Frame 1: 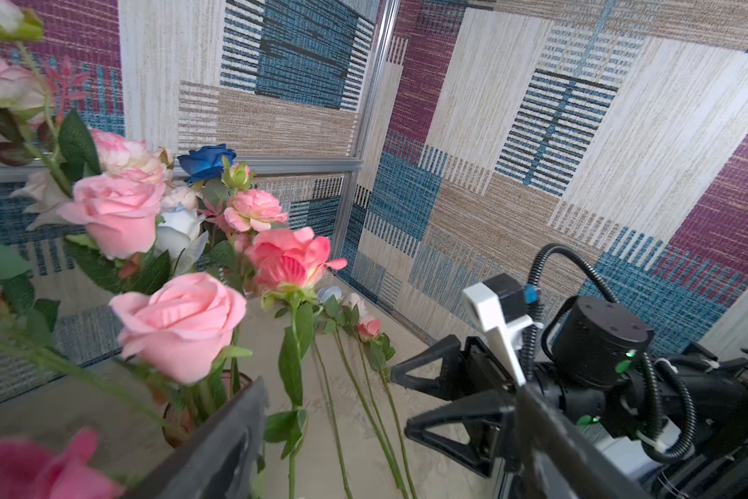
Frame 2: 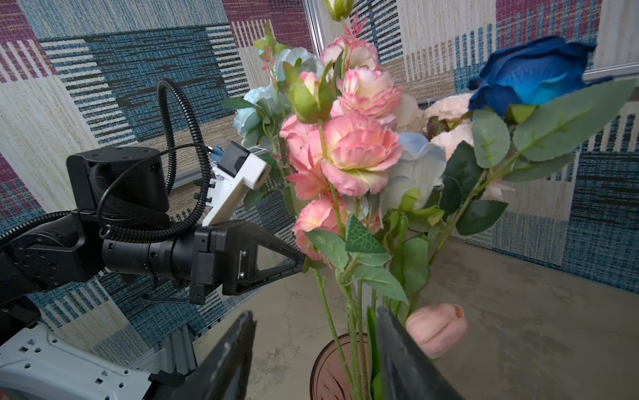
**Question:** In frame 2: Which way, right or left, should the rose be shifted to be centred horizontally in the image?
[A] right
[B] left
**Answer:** [B]

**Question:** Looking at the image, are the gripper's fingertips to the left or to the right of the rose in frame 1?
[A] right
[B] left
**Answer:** [A]

